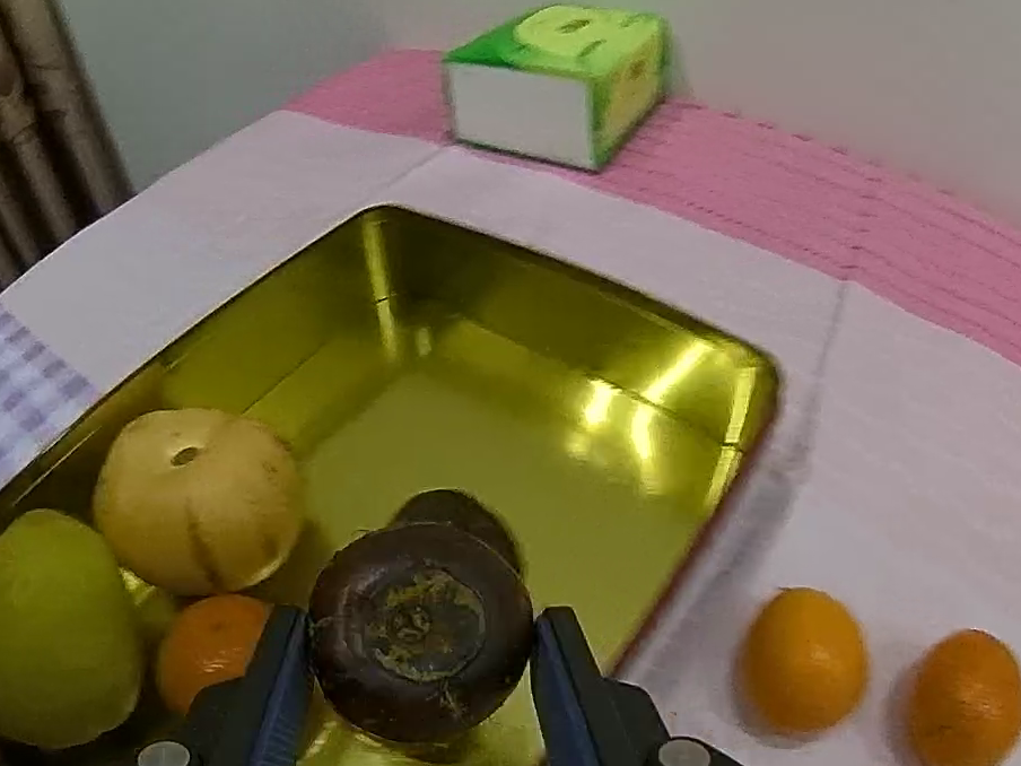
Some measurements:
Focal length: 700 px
Prompt: How far apart, point to point, are the dark brown round fruit at 420,617 and the gold tin tray at 420,351? [cm]
Response: 18.4 cm.

Prompt: Edge to edge, how wide is the dark brown round fruit at 420,617? [cm]
Response: 3.6 cm.

Prompt: Who is nearer to the camera, the green pear or the green tissue box?
Response: The green pear.

Prompt: What's the range from the camera to the gold tin tray? [cm]
Response: 27.8 cm.

